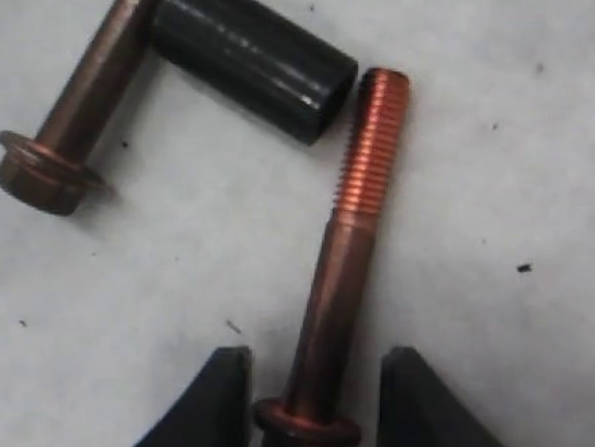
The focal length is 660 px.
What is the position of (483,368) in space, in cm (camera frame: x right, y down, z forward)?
(3.5, 2.7, 12.4)

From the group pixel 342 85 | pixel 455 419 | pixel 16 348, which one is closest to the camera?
pixel 455 419

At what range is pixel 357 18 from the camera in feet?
0.41

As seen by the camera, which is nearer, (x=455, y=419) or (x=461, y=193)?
(x=455, y=419)

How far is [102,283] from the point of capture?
0.14m

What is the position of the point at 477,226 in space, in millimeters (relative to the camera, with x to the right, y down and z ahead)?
(34, 1, 124)

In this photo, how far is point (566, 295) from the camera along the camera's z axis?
0.12m

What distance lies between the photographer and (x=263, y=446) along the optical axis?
0.391 ft

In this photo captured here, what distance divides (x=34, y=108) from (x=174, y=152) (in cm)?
3.1

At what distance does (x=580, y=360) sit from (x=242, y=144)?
0.08m

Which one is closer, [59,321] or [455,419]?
[455,419]

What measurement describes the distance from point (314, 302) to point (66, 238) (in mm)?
54

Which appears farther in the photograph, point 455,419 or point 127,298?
point 127,298

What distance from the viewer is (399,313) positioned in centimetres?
12.6

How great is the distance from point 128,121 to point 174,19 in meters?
0.03

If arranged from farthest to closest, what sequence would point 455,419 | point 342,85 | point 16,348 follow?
point 16,348 → point 342,85 → point 455,419

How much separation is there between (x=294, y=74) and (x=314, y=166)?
21 millimetres

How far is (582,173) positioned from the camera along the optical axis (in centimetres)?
12.0

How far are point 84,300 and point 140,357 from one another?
0.054 ft

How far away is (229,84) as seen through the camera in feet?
0.39

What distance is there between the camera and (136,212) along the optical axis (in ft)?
0.44

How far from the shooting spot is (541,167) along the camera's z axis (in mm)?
122

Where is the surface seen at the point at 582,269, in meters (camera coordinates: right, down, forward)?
(0.053, 0.009, 0.121)
